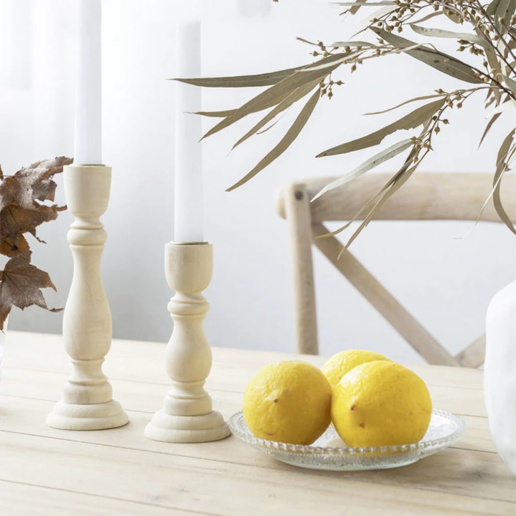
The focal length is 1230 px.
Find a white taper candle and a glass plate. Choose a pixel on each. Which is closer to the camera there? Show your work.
White taper candle: pixel (188, 137), depth ≈ 91.3 cm
Glass plate: pixel (356, 455), depth ≈ 81.0 cm
Compare the depths: 81.0 < 91.3
Closer to the camera: glass plate
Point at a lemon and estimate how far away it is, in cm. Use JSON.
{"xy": [381, 405], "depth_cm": 81.9}
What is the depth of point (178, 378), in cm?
91.4
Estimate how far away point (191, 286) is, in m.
0.913
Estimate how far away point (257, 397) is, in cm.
84.5
